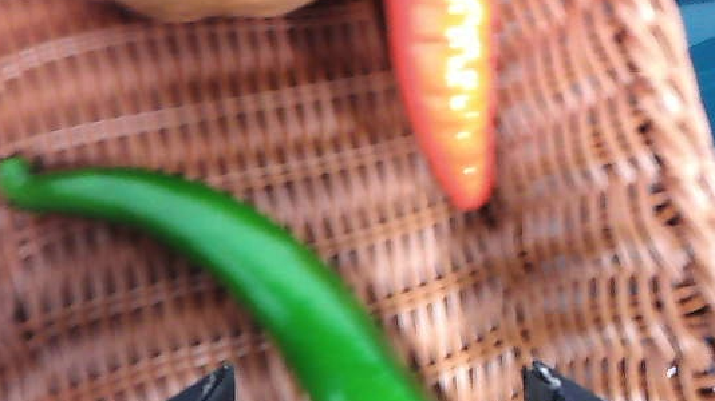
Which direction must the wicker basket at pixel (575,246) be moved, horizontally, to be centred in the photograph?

Left

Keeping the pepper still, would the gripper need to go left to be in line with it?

Yes

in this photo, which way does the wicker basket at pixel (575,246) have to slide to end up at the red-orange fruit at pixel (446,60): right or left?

Left

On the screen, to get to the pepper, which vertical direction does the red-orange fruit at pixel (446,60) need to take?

Down

